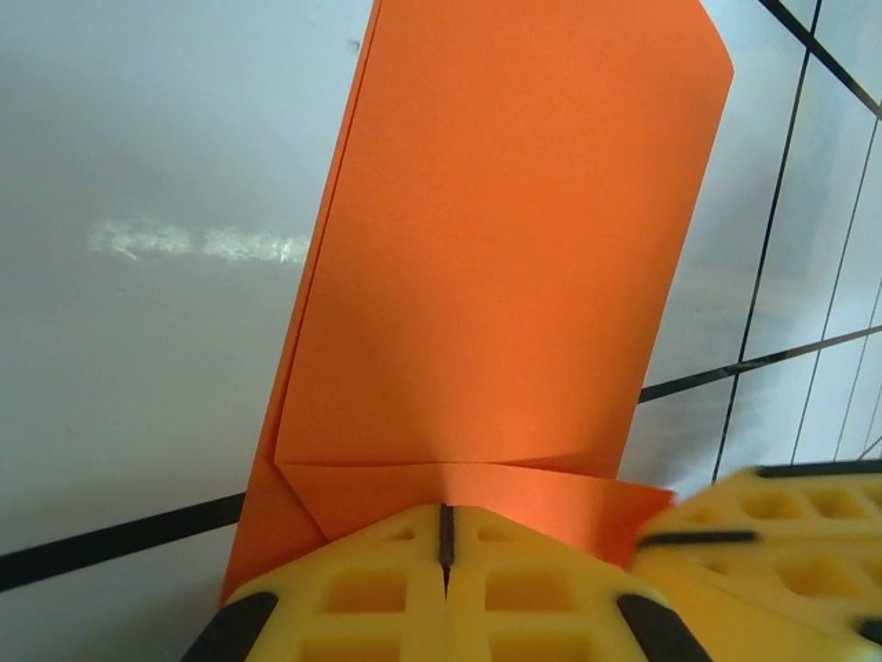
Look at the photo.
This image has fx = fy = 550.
Compared with the jaws, the thin bright orange paper sheet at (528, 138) is off to the right.
The along-axis distance from the fingertips to the thin bright orange paper sheet works out to one inch.
